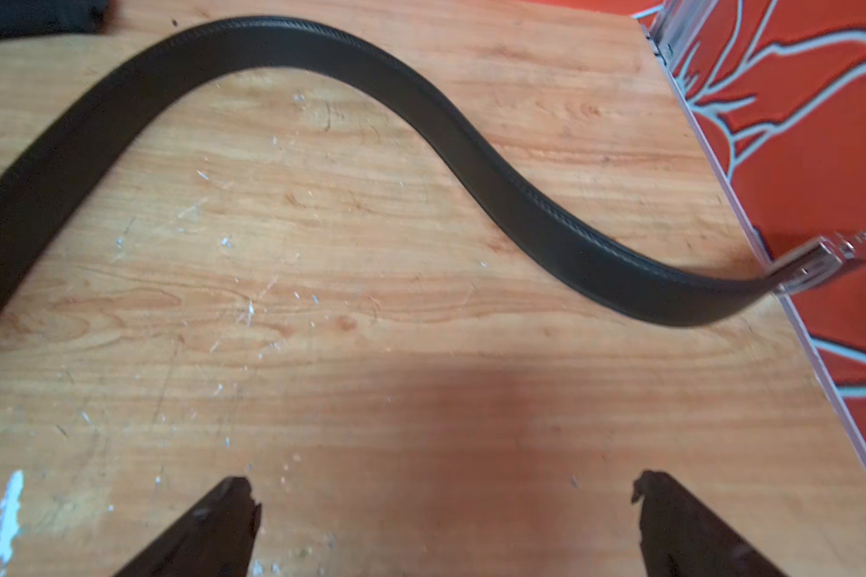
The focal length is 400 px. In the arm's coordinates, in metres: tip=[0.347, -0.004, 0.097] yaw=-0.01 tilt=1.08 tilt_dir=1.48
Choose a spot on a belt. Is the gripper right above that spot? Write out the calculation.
Belt: pixel (267, 42)
Going straight down, the gripper lands at: (420, 531)
Gap right in the image ≈ -0.123 m
Gap up in the image ≈ 0.270 m
Image right, in the arm's axes = (cos(yaw), sin(yaw)) = (cos(-0.01), sin(-0.01)) = (1.000, -0.010)
Image up, in the arm's axes = (-sin(yaw), cos(yaw)) = (0.010, 1.000)
Move = gap right × image right + gap up × image up = -0.123 × (1.000, -0.010) + 0.270 × (0.010, 1.000) = (-0.120, 0.271) m
Goal = tip + move = (0.347, -0.004) + (-0.120, 0.271) = (0.227, 0.267) m
Length of the move = √((-0.120)² + 0.271²) = 0.296 m
Lined up (within 0.02 m)? 0.296 ≥ 0.02, so no
